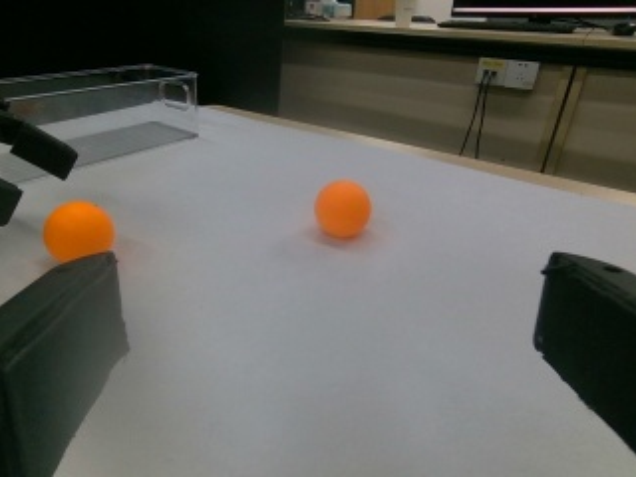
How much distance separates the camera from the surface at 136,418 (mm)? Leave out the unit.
173

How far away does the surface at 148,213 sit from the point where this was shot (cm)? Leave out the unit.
33.2

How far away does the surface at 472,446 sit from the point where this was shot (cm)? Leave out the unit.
17.2

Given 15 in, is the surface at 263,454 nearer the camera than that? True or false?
true

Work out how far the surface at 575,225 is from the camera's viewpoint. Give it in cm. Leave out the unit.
34.5

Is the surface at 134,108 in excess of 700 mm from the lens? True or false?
false

